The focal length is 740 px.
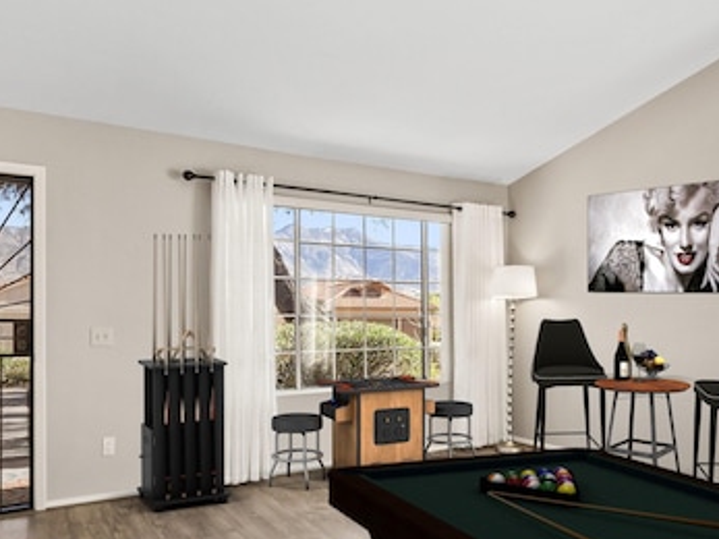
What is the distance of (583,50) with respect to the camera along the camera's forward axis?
457 cm

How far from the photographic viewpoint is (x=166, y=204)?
518 cm

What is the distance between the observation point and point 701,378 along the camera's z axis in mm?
4834

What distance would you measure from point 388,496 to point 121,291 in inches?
133

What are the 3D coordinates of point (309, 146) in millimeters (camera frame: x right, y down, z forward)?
(-352, -899, 5598)

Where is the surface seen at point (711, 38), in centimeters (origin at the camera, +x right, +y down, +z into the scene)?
(221, -145, 458)

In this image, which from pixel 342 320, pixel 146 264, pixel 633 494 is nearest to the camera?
pixel 633 494

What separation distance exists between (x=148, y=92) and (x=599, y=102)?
3053 millimetres

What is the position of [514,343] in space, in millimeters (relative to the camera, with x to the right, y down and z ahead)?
(1411, 668, 6567)

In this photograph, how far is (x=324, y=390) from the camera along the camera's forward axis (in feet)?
19.1

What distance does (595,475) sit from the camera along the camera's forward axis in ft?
7.62

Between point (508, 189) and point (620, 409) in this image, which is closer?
point (620, 409)

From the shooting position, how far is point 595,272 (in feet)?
18.6

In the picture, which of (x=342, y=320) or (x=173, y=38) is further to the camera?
(x=342, y=320)

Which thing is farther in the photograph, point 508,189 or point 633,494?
point 508,189

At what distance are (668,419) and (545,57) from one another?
262 centimetres

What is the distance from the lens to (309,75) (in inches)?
181

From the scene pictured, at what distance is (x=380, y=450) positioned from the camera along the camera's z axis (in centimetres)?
507

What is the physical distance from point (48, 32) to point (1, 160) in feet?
3.41

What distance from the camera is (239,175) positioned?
536 cm

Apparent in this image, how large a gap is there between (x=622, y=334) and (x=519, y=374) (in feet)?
5.88

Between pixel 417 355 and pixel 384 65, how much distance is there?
2713mm

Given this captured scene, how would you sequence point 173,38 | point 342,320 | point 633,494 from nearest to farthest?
1. point 633,494
2. point 173,38
3. point 342,320
